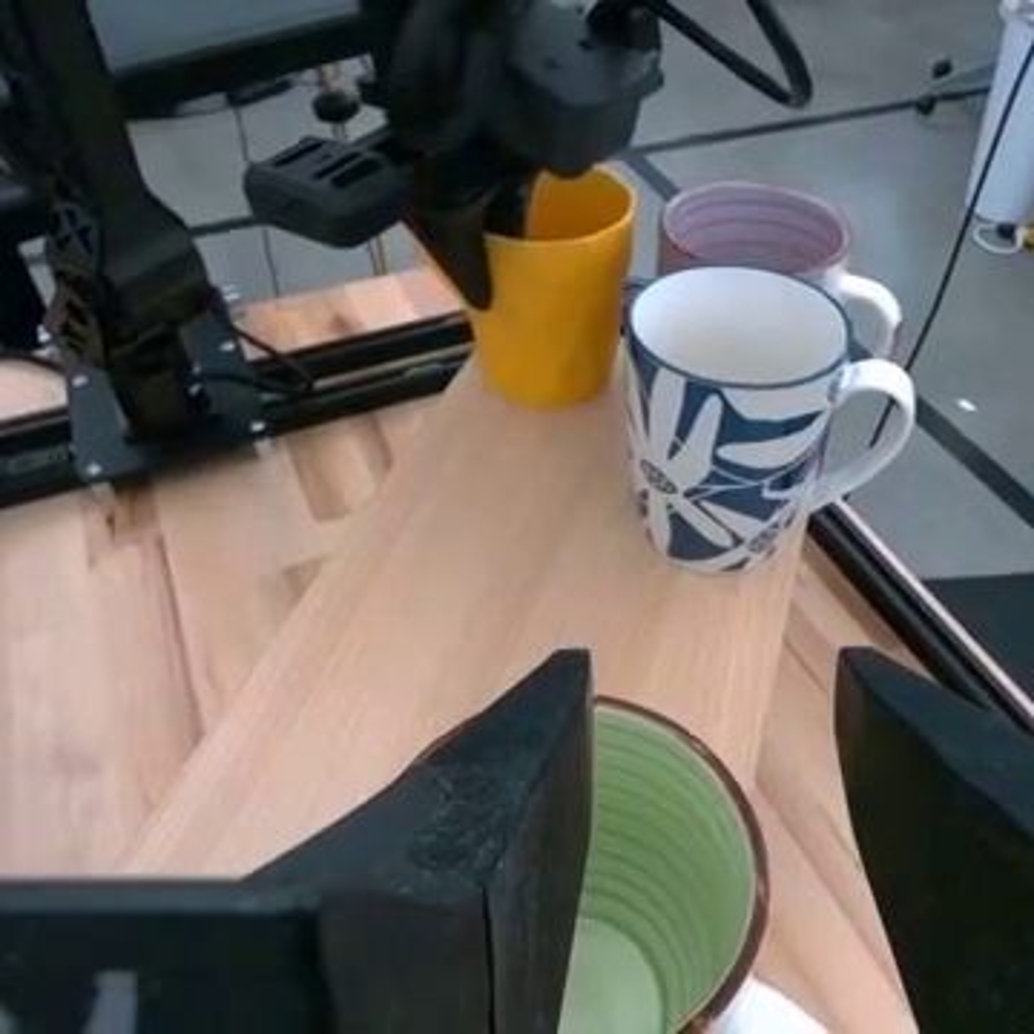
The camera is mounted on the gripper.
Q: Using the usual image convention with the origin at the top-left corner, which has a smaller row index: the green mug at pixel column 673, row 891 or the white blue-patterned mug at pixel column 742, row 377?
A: The white blue-patterned mug
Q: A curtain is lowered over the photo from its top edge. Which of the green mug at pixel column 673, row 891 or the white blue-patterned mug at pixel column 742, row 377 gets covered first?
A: The white blue-patterned mug
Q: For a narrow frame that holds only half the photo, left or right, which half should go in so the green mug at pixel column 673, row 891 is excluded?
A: Left
